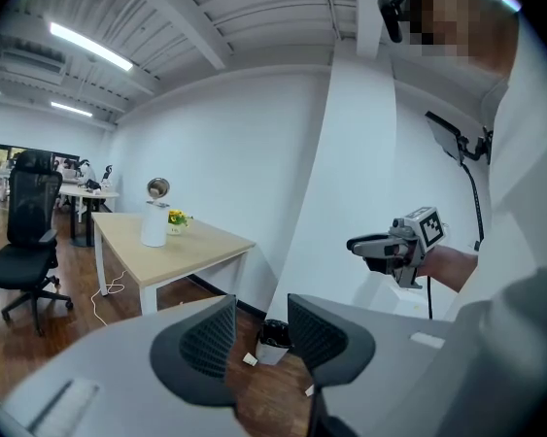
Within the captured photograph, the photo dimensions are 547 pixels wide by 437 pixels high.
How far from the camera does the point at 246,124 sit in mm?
1386

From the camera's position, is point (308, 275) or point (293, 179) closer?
point (308, 275)

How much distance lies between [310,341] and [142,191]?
2.961 m

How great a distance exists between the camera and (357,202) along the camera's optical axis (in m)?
0.902

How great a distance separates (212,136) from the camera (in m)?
1.506

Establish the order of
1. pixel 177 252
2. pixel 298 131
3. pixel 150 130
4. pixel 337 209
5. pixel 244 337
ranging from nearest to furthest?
pixel 177 252, pixel 337 209, pixel 244 337, pixel 298 131, pixel 150 130

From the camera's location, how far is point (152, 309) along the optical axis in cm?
42.1

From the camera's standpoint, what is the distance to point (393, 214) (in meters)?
0.845

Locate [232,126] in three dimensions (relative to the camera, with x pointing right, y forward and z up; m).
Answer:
(-0.432, 1.432, 1.019)

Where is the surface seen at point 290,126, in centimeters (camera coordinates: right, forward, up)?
(17.5, 126.3, 86.6)

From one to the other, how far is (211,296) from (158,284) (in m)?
1.200

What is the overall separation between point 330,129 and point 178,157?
1.845m

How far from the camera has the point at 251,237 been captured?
1.363 m

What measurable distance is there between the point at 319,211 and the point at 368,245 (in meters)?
0.725

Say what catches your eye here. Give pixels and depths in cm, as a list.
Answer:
- small bin (271, 344): 78.5 cm

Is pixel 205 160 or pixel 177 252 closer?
pixel 177 252

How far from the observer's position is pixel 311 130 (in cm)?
121.6

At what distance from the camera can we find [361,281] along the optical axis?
890mm
